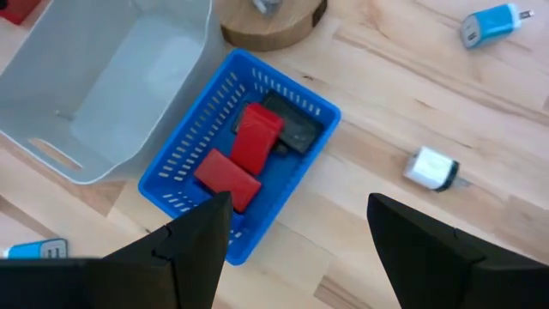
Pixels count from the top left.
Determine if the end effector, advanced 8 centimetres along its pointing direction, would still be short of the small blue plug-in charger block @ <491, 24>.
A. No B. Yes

B

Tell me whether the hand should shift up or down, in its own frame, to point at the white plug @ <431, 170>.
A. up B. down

B

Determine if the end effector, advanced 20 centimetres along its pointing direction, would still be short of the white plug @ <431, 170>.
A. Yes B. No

B

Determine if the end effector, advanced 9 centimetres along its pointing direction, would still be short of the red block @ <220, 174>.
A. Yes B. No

A

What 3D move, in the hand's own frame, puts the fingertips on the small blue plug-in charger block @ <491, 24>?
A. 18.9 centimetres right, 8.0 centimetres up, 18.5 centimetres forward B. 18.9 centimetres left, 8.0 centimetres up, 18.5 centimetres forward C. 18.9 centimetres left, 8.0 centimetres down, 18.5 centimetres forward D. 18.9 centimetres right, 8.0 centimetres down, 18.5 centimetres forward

A

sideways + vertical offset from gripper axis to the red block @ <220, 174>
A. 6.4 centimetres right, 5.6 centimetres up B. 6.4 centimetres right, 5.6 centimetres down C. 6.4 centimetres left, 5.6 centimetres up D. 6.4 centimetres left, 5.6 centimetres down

D

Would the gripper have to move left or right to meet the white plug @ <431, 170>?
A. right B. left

A

